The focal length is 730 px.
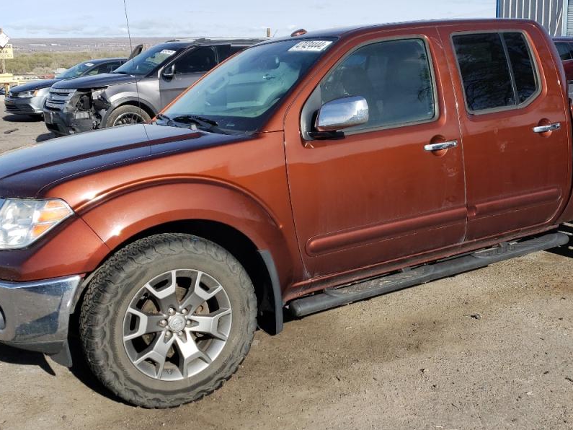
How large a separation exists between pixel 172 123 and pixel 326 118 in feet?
3.88

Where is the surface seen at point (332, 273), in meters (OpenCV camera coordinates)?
(0.26, 0.33, 4.15)

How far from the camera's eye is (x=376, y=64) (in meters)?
4.31

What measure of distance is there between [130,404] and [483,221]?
240 cm

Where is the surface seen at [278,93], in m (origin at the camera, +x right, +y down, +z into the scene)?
(-0.04, -0.69, 4.16)

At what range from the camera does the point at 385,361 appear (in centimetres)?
411

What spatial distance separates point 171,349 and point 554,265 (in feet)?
11.1

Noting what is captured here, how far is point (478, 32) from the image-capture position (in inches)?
185

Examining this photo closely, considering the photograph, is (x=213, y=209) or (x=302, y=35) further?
(x=302, y=35)

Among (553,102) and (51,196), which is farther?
(553,102)

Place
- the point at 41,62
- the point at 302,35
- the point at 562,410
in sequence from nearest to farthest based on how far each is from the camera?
the point at 562,410, the point at 302,35, the point at 41,62

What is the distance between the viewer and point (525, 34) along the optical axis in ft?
16.0

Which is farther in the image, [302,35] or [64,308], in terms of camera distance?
[302,35]

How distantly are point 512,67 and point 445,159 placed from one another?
0.97 meters

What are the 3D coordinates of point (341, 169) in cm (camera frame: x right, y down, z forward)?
(31, -26, 404)

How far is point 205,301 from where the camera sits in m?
3.68

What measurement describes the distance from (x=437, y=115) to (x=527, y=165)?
2.61 feet

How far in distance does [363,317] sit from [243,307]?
1.29 meters

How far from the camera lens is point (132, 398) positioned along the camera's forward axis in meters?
3.59

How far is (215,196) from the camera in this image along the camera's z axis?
12.1 feet

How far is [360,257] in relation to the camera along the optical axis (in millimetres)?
4185

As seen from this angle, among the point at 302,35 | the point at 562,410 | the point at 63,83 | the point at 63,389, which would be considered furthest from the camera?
the point at 63,83

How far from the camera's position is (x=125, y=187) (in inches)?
140
